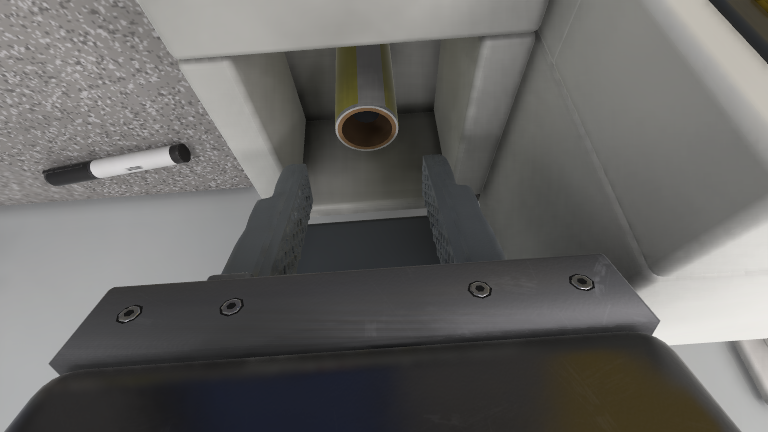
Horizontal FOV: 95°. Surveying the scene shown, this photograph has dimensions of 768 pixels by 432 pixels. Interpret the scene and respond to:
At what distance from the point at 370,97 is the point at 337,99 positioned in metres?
0.021

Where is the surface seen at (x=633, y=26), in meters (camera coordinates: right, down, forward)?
(0.056, -0.043, 0.079)

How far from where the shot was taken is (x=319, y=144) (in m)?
0.239

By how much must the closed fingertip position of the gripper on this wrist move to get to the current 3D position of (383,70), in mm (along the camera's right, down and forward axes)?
(8, -56, 16)

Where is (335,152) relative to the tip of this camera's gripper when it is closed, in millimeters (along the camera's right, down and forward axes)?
(-24, -25, 72)

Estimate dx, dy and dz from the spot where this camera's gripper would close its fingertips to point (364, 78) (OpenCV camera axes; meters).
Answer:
(-0.001, -0.049, 0.007)

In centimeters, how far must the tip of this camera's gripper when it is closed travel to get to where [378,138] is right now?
3.4

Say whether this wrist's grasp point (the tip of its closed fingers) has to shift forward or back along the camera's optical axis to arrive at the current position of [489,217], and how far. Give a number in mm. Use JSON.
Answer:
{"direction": "forward", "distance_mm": 39}

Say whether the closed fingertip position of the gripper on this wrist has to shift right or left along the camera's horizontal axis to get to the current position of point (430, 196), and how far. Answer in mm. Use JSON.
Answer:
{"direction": "right", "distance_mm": 26}

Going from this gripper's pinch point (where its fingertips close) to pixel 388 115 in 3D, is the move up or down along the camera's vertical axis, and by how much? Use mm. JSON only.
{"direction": "up", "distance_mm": 30}

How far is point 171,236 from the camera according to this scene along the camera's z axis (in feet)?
1.164

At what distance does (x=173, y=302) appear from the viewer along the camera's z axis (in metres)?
0.074

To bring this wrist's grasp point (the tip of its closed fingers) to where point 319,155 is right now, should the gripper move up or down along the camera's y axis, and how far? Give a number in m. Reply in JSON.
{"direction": "up", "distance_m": 0.023}

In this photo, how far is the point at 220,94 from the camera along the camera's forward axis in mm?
138

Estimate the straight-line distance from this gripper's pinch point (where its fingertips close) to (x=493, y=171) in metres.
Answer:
0.071

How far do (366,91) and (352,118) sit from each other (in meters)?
0.029

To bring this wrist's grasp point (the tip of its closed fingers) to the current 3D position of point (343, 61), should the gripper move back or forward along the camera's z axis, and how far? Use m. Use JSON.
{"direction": "forward", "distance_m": 0.020}

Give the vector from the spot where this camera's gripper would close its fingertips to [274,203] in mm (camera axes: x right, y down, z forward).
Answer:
(-31, 13, -35)

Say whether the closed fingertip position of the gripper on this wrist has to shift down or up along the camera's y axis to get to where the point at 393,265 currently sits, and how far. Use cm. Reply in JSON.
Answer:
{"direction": "down", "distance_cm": 4.6}

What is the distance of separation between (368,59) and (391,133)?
3.9 centimetres
